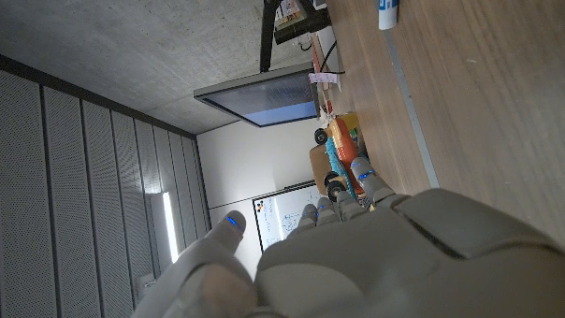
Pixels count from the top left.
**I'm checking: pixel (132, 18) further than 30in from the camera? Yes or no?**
yes

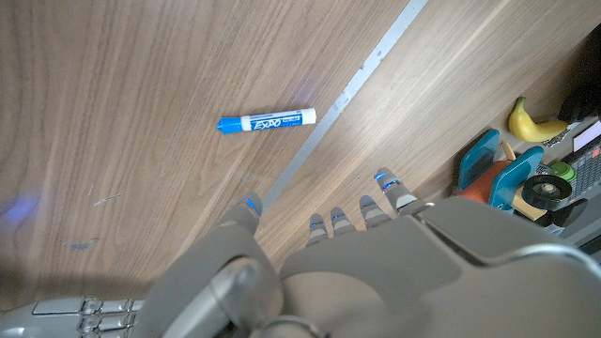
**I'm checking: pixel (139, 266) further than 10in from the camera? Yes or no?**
yes

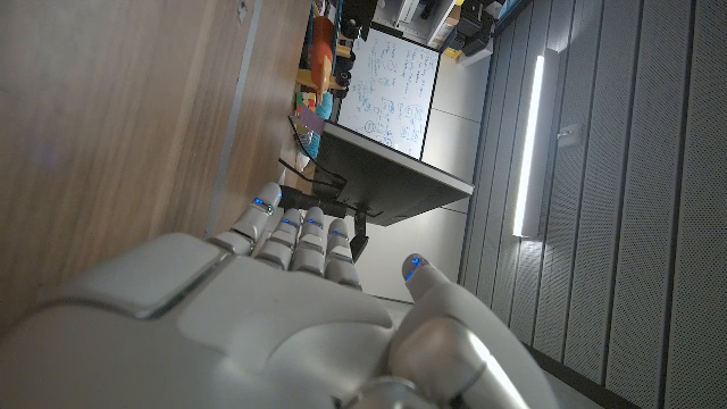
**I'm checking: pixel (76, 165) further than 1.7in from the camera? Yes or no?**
yes

